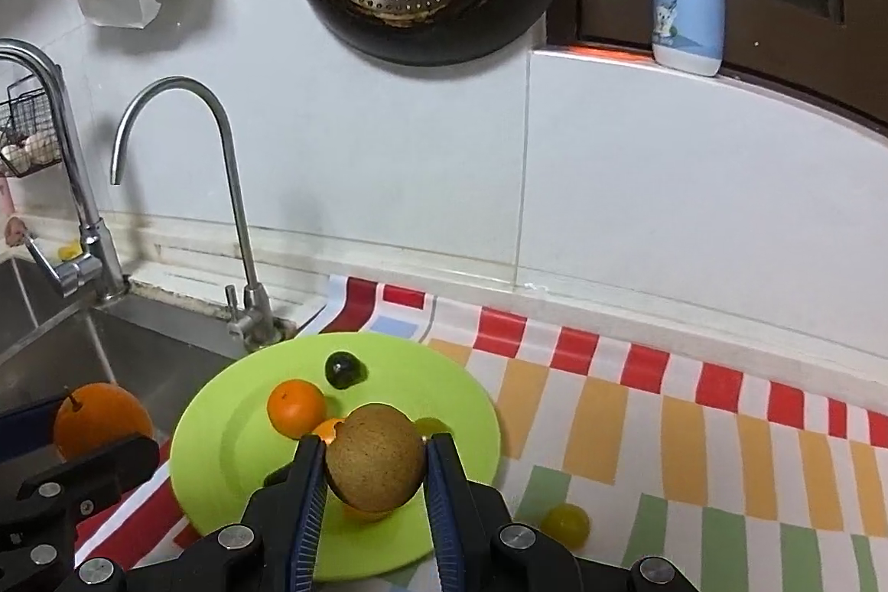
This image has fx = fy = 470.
<question>To carry the orange at (98,414) over to the small brownish-yellow round fruit at (374,459), should the arm head toward the right side of the frame? Answer in JSON.</question>
<answer>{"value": "yes"}</answer>
<question>Which of the dark round fruit at (344,369) or the orange at (98,414) does not have the other one to its right, from the camera's view? Answer in JSON.</question>
<answer>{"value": "the dark round fruit"}</answer>
